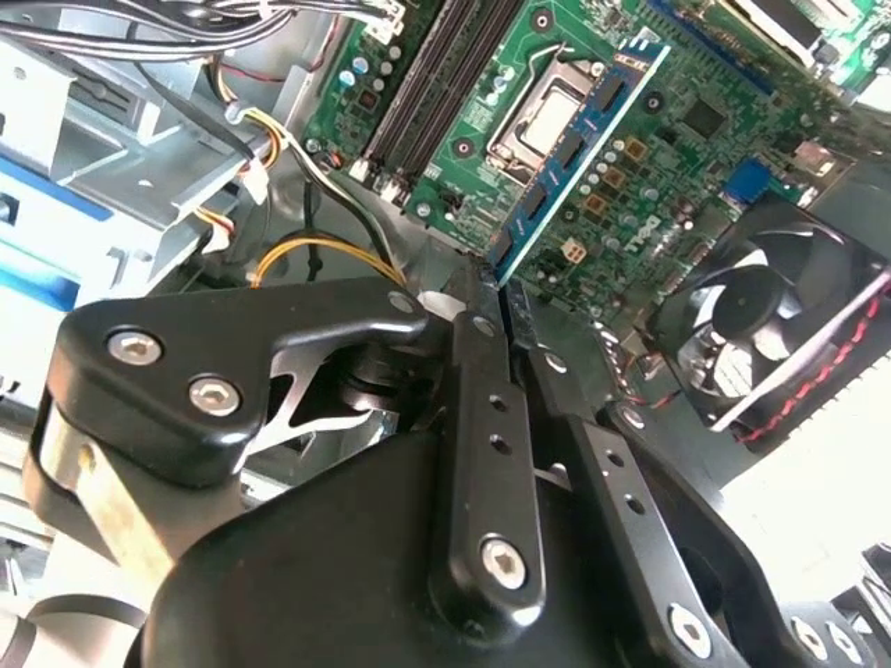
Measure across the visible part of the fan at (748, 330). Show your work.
Actual size: about 9.1 cm
Edge pixels: (690, 395), (838, 232)
Size in pixels = sqrt((838 - 690)^2 + (395 - 232)^2) = 220 px
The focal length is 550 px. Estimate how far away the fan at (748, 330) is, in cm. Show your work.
Depth = focal length * actual size / size in pixels = 550 * 9.1 / 220 = 22.8 cm
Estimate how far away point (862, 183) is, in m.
0.264
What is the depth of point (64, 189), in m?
0.175
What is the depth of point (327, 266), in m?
0.361
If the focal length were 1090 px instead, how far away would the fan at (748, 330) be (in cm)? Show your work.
Depth = focal length * actual size / size in pixels = 1090 * 9.1 / 220 = 45.1 cm
